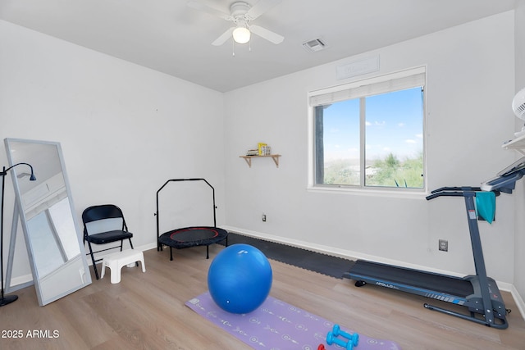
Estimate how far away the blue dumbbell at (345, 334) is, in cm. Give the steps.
Opposite edges: (332, 329), (358, 341)
Actual span ≈ 19.2 cm
Span in the image = √((358 - 332)² + (341 - 329)²) = 29 px
Focal length ≈ 260 px
Distance = focal length · actual span / span in the image = 260 · 19.2 / 29 = 172.1 cm
